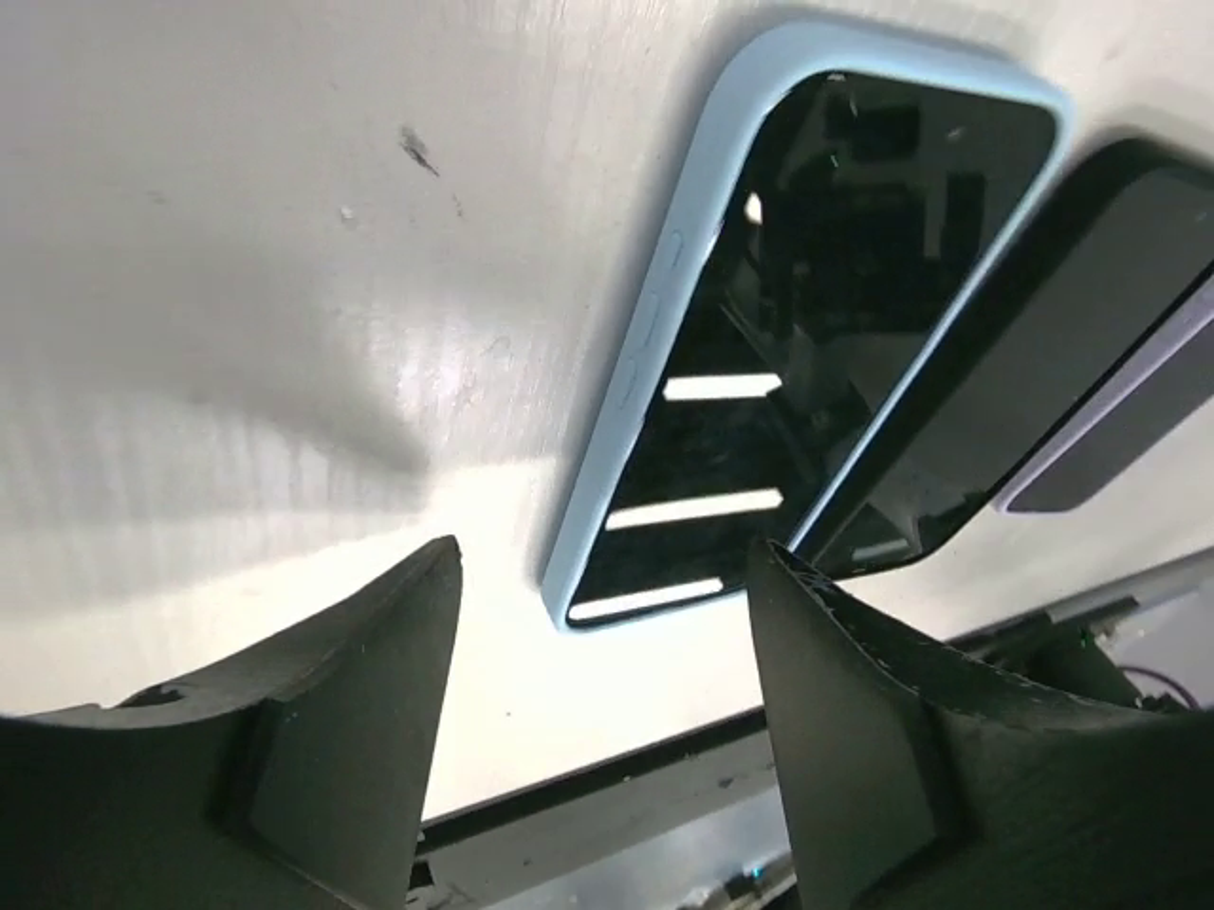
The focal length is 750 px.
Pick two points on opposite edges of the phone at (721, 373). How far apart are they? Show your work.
Actual size ≈ 14.8 cm
Edge pixels: (555, 623), (942, 44)
Size in pixels = √((942 - 555)² + (623 - 44)²) = 696 px
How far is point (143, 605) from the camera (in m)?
0.143
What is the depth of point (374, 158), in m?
0.099
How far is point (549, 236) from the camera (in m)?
0.120
